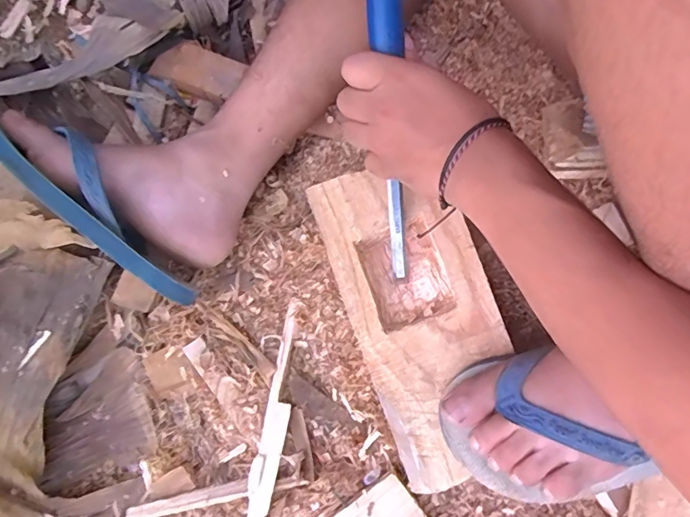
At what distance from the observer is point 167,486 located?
0.46 meters

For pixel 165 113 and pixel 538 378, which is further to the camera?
pixel 165 113

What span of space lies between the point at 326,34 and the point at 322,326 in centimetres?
25.7

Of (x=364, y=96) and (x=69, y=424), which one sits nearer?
(x=364, y=96)

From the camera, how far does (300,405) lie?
1.462 feet

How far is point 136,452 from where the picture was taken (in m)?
0.48

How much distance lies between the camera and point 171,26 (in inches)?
18.88

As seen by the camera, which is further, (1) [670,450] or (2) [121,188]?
(2) [121,188]

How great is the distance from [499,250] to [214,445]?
13.23 inches

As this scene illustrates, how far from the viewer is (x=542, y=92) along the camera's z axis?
453mm

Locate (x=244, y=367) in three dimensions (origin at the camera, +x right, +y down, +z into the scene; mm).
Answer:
(-96, 104, 466)

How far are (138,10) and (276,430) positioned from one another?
427mm

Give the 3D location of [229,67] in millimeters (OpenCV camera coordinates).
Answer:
(-112, -184, 472)

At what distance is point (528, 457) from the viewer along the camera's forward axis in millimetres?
329

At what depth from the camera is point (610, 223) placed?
42.0cm

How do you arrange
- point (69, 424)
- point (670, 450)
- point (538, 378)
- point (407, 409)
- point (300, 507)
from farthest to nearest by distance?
point (69, 424) → point (300, 507) → point (407, 409) → point (538, 378) → point (670, 450)

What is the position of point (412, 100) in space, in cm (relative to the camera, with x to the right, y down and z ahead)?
(4.4, -10.3, 31.8)

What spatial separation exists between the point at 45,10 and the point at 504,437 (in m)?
0.68

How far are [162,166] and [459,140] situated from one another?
0.831 feet

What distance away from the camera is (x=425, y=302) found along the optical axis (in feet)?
1.36

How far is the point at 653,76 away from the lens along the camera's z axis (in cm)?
12.4

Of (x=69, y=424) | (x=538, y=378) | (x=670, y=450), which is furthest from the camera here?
(x=69, y=424)

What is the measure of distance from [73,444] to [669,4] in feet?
1.91
